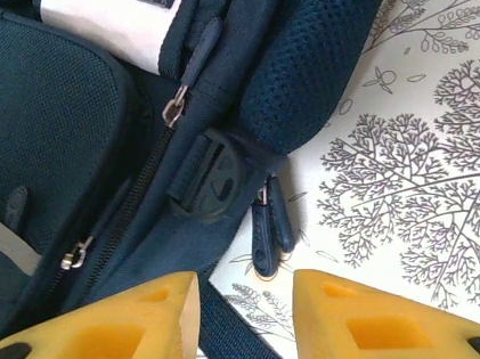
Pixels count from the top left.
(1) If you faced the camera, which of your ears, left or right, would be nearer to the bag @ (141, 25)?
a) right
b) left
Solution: a) right
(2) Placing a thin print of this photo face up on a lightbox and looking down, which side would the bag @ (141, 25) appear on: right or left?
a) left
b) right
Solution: a) left
